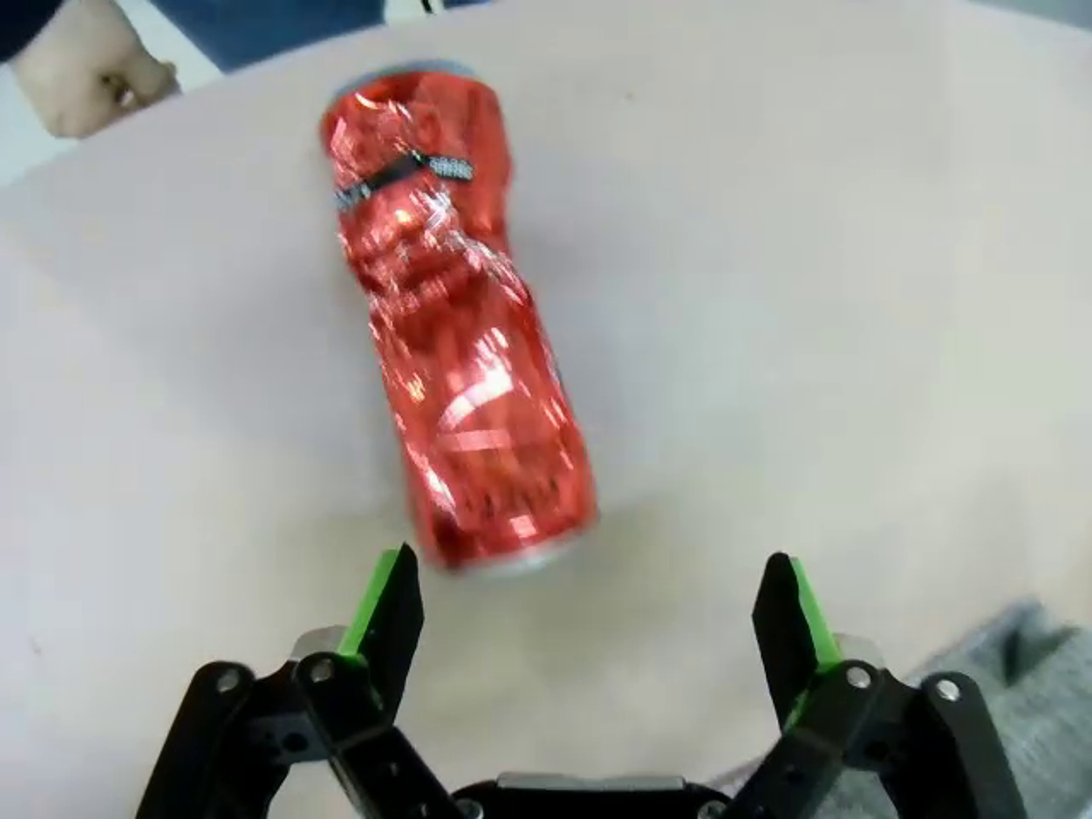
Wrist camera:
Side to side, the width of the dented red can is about 4 centimetres.
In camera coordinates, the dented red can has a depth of 14 centimetres.
